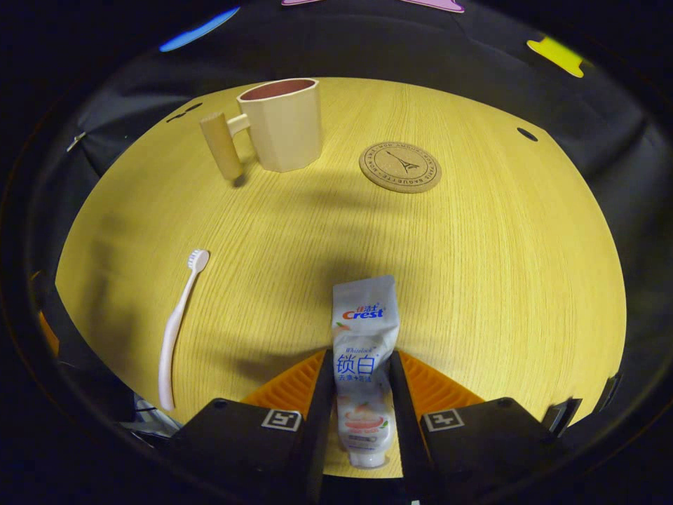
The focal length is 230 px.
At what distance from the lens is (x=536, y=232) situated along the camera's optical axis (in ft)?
0.626

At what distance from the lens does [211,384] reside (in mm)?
132

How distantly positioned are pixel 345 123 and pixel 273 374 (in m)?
0.350

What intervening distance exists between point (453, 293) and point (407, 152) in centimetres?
19.7

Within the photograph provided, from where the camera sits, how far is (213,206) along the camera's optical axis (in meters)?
0.215

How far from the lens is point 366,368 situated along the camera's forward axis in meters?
0.118

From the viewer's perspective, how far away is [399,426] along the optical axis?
7.1 cm

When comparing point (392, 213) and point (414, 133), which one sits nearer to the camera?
point (392, 213)

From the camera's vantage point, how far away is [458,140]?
0.270 meters

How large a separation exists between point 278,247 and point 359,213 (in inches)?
3.13

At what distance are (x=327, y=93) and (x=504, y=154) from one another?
1.172ft

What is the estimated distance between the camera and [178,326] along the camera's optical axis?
0.501 ft

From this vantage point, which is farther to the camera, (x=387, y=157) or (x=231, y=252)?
(x=387, y=157)

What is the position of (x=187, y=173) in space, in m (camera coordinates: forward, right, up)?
(0.247, -0.210, 0.124)

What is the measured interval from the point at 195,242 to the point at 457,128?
41.8 cm

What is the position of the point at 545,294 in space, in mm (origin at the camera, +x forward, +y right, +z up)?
(155, 213, -48)

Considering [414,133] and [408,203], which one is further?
[414,133]

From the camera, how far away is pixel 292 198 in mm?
214

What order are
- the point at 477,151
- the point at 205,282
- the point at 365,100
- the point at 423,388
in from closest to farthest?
the point at 423,388, the point at 205,282, the point at 477,151, the point at 365,100

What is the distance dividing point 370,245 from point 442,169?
15.3 cm

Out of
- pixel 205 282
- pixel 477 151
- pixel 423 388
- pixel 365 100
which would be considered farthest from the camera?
pixel 365 100

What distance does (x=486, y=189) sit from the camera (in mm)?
220

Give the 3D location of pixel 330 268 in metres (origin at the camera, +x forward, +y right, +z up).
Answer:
(0.177, -0.005, -0.014)
